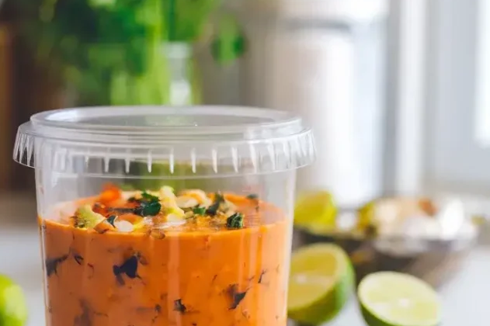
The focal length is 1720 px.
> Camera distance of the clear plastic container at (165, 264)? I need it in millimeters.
783 mm
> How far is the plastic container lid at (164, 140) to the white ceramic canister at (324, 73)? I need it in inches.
15.5 in
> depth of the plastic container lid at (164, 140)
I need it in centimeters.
78.8 cm
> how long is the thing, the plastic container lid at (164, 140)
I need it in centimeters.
13.9 cm
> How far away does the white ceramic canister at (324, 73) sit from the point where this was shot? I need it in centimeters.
116.4 cm
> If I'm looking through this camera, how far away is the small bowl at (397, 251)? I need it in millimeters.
996 mm
